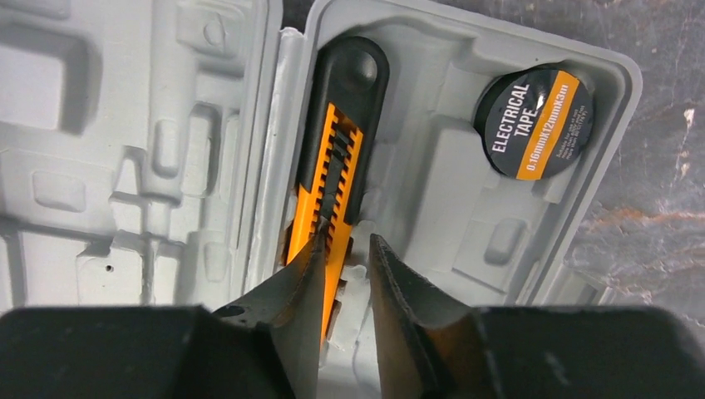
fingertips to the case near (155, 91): 9.6 cm
